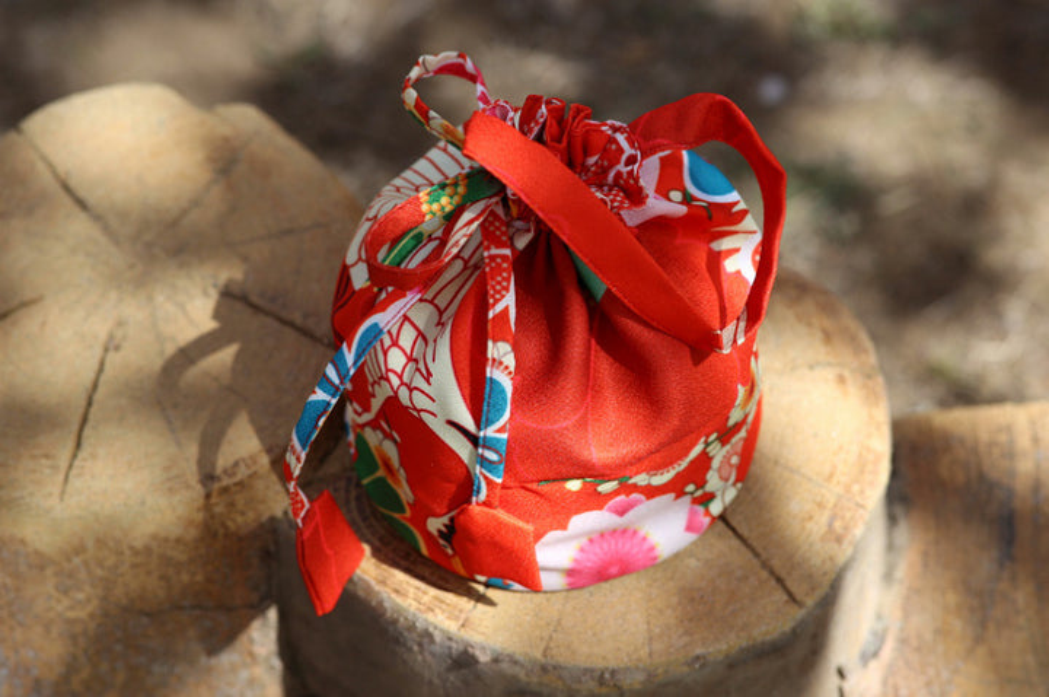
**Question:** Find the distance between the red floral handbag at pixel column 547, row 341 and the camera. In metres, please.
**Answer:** 0.530 meters or so.

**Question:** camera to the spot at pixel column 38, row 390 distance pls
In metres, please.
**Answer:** It's roughly 0.643 meters from the lens.

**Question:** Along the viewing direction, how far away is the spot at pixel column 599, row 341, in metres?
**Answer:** Around 0.533 meters.

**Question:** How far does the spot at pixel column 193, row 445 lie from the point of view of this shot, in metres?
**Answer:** Estimated at 0.633 meters.

